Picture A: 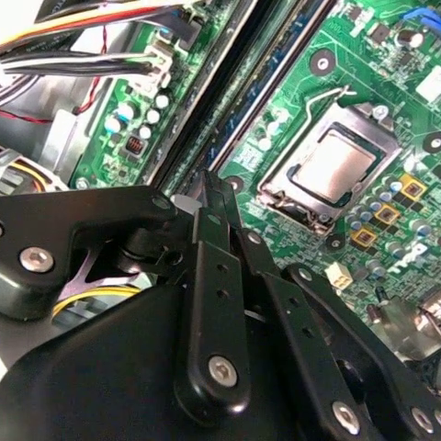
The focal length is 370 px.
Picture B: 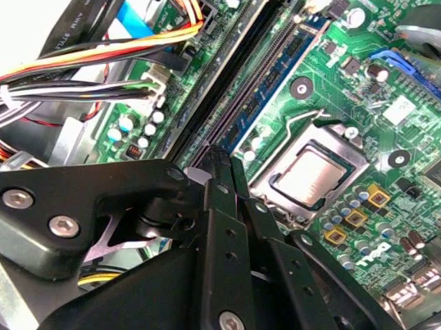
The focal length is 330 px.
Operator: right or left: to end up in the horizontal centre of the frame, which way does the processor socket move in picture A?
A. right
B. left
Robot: B
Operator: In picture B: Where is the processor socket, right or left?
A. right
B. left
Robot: A
